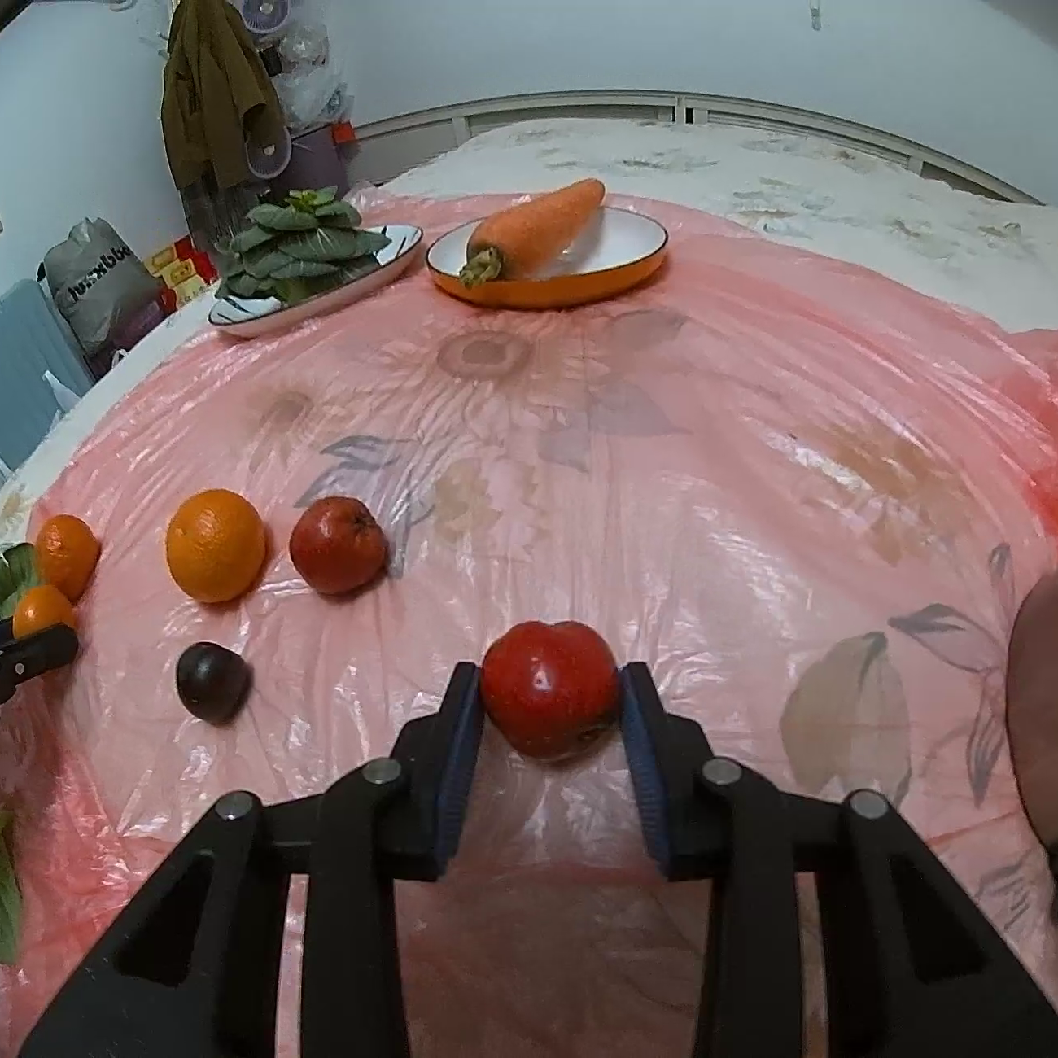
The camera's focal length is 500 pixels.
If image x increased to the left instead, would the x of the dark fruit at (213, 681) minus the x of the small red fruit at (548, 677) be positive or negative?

positive

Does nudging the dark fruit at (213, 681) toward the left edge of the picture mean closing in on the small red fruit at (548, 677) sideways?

no

